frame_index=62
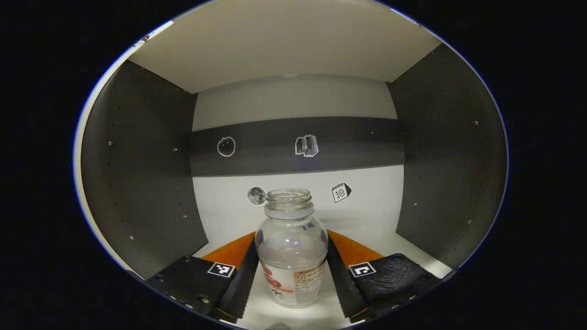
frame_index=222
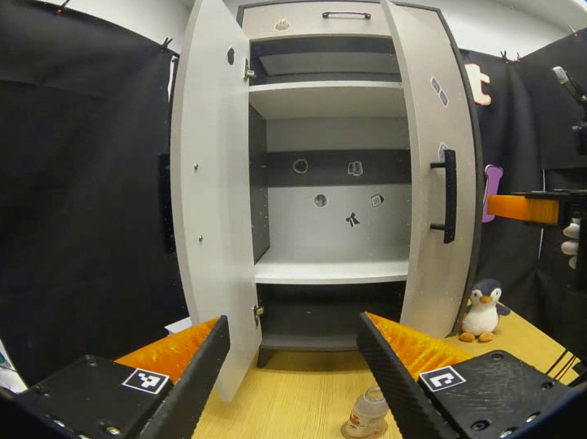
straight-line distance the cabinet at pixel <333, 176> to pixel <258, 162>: 22.7 centimetres.
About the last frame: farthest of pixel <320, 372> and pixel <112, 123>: Pixel <112, 123>.
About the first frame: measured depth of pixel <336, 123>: 26.3 centimetres.
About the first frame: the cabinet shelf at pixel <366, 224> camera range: 28.1 centimetres.
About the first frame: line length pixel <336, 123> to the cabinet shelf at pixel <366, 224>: 25.2 centimetres.
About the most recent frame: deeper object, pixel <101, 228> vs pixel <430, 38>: Pixel <101, 228>.
